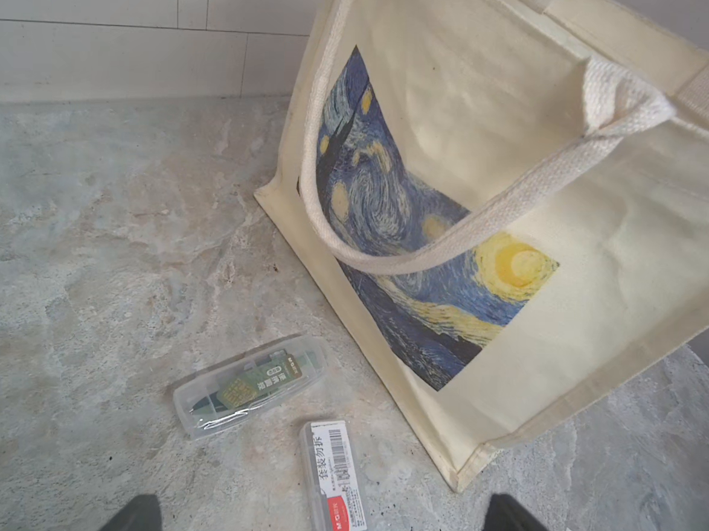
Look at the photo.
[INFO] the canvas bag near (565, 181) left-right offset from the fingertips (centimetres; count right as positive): 10.2
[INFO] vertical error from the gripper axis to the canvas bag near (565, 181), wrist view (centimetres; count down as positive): -4.4
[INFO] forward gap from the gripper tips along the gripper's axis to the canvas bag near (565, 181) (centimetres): 10.7
